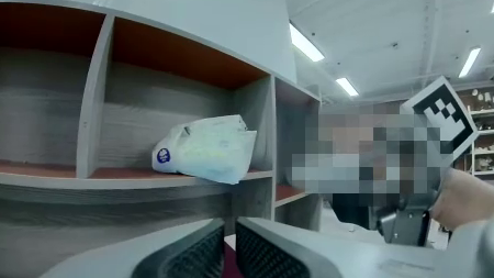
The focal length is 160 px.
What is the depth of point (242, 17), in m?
0.485
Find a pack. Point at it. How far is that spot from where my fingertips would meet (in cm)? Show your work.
Where the fingertips would meet: at (236, 216), depth ≈ 11.0 cm
Pack: at (205, 149), depth ≈ 21.4 cm
Forward = object depth - fingertip depth = 21.4 - 11.0 = 10.4 cm
Right of the fingertips ≈ -3.3 cm
Down from the fingertips ≈ -4.1 cm
Straight-line distance = √(forward² + right² + down²) = √(10.4² + (-3.3)² + (-4.1)²) = 11.7 cm
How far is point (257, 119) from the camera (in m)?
0.364
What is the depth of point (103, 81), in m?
0.213
